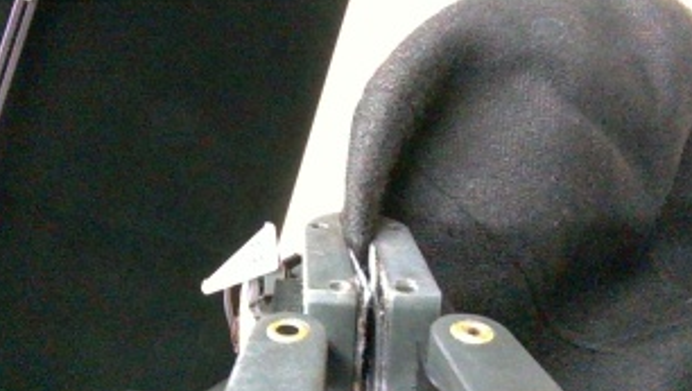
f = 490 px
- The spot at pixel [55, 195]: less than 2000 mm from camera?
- yes
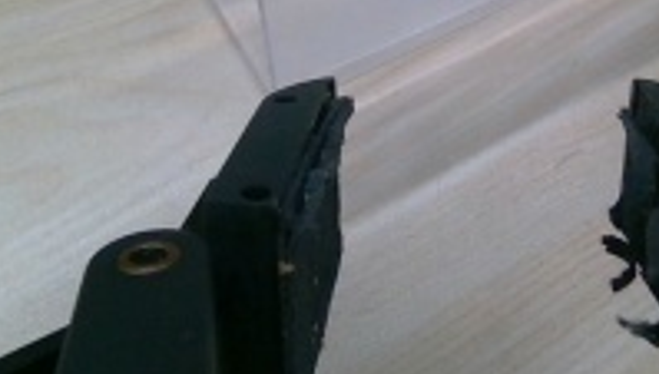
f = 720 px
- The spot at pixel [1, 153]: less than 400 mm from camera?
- yes
